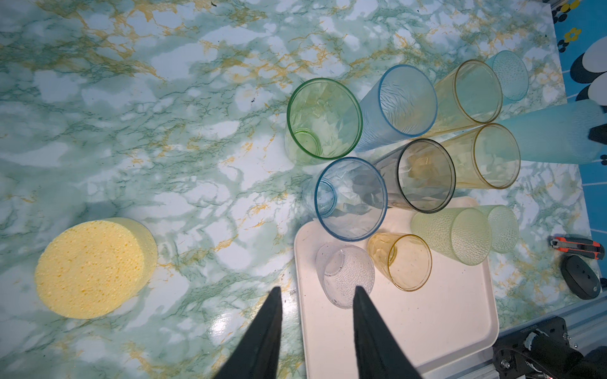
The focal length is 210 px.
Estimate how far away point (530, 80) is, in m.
0.519
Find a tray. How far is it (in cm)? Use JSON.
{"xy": [441, 321], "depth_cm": 39.2}
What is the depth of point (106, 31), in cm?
29.8
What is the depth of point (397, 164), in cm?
23.9
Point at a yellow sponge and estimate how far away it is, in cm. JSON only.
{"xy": [95, 266], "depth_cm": 24.6}
